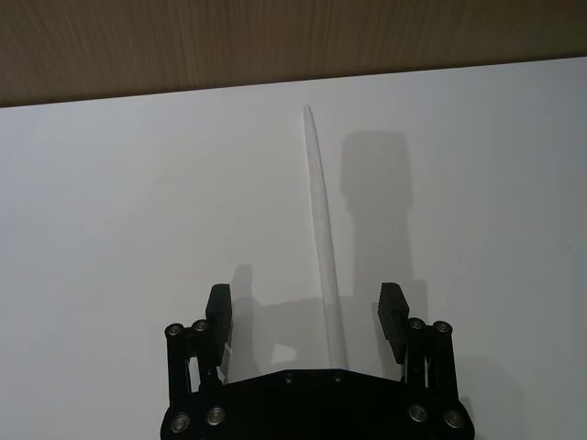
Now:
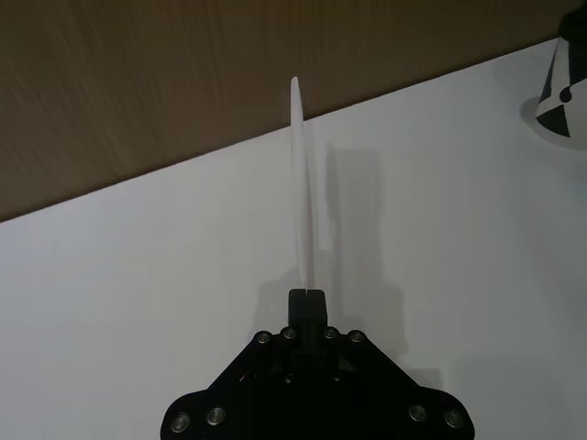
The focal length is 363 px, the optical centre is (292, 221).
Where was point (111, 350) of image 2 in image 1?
[149, 256]
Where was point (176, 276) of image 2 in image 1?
[227, 198]
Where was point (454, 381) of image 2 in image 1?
[516, 375]
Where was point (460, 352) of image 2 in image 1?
[527, 347]
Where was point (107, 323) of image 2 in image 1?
[148, 227]
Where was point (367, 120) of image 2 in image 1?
[451, 88]
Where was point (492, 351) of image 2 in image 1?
[563, 355]
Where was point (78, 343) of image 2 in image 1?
[115, 240]
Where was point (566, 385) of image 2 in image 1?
out of view
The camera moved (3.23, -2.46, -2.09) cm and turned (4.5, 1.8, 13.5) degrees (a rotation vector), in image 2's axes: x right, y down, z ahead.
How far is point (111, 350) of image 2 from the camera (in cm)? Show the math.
Same point in image 1: (149, 256)
Lens distortion: small
With the camera's turn undone = (149, 256) rotated by (-4.5, -1.8, -13.5) degrees = (149, 320)
Shift in x = 149 − 111 = 38 px
Pixels from centre = 149 − 292 = -143 px
Depth = (focal length × move right − pixels from centre × move ahead) ÷ shift = (363 × 3.23 − (-143) × (-2.09)) ÷ 38 = (1172.49 − 298.87) ÷ 38 = 873.62 ÷ 38 = 23.0 cm
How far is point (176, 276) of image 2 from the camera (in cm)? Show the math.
Same point in image 1: (227, 198)
Lens distortion: small
With the camera's turn undone = (227, 198) rotated by (-4.5, -1.8, -13.5) degrees = (215, 243)
Shift in x = 215 − 176 = 39 px
Pixels from centre = 215 − 292 = -77 px
Depth = (focal length × move right − pixels from centre × move ahead) ÷ shift = (363 × 3.23 − (-77) × (-2.09)) ÷ 39 = (1172.49 − 160.93) ÷ 39 = 1011.56 ÷ 39 = 25.9 cm
